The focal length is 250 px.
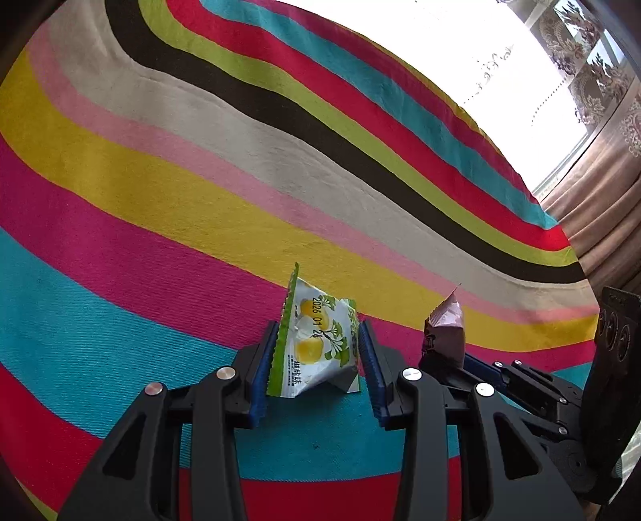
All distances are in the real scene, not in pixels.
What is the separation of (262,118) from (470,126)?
38.3 cm

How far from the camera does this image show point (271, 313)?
131 mm

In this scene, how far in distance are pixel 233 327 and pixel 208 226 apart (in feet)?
0.204

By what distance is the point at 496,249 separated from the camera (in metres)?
0.342

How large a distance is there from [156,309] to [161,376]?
3.3cm

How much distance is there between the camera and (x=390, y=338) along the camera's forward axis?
0.530 ft

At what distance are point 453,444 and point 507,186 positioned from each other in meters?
0.487

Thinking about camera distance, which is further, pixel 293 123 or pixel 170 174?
pixel 293 123

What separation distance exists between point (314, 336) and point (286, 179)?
0.426 feet

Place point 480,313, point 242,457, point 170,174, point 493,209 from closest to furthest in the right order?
1. point 242,457
2. point 170,174
3. point 480,313
4. point 493,209

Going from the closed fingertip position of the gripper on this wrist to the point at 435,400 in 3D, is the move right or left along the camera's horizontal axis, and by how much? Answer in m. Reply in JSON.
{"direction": "right", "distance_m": 0.035}

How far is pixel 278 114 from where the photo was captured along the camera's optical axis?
20.0 centimetres

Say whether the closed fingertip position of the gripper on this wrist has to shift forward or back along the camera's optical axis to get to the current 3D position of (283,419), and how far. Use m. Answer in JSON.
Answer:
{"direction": "back", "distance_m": 0.029}

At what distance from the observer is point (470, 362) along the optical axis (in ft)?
0.442

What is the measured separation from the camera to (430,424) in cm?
5.3

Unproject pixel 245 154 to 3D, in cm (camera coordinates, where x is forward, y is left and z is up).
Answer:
(17.0, 5.9, 8.7)

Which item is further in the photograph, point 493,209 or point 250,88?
point 493,209

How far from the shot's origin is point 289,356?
0.090 metres

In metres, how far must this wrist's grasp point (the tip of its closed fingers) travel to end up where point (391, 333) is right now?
0.061

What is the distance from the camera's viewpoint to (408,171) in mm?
288

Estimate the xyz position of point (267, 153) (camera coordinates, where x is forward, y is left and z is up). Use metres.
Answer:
(0.181, 0.044, 0.092)

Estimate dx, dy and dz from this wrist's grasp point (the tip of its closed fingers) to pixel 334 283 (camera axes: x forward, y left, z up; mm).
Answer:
(33, -8, 24)

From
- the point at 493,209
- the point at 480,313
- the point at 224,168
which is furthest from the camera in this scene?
the point at 493,209

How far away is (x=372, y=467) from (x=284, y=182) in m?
0.202

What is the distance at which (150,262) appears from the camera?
0.107m

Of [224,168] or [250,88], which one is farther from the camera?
[250,88]

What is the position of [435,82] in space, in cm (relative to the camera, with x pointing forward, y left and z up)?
(30.8, -19.9, 32.3)
